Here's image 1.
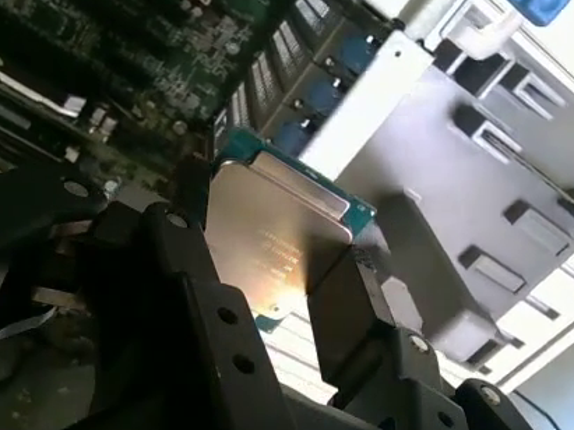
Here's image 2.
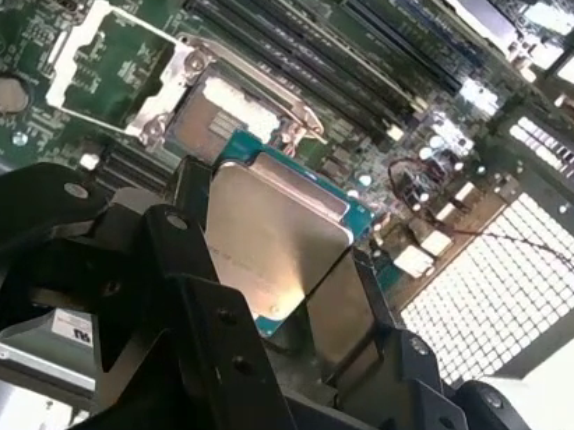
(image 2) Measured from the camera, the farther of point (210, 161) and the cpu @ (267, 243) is point (210, 161).
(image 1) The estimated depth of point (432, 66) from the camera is 362 millimeters.
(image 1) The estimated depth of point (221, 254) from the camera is 149 millimeters.
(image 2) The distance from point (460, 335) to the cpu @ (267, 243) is 217 millimeters.
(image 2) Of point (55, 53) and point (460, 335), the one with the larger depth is point (460, 335).
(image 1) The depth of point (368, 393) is 110 millimeters.
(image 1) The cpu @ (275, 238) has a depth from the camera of 140 millimeters.
